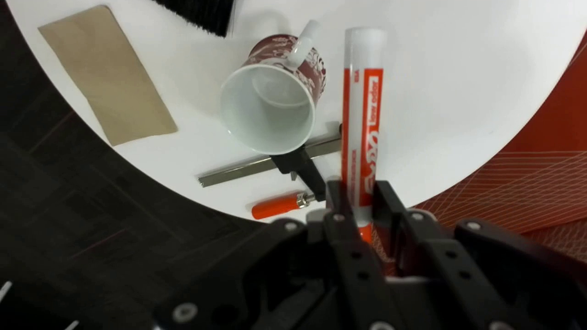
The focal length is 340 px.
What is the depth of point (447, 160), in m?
0.415
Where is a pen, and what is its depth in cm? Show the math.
Location: (362, 113)
Edge pixels: (342, 133), (378, 136)
Size in pixels = √((378 − 342)² + (136 − 133)²) = 36 px
Actual size ≈ 1.7 cm
Distance from the camera = focal length × actual size / size in pixels = 340 × 1.7 / 36 = 16.1 cm
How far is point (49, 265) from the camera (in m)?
2.424
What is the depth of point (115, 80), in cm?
42.5
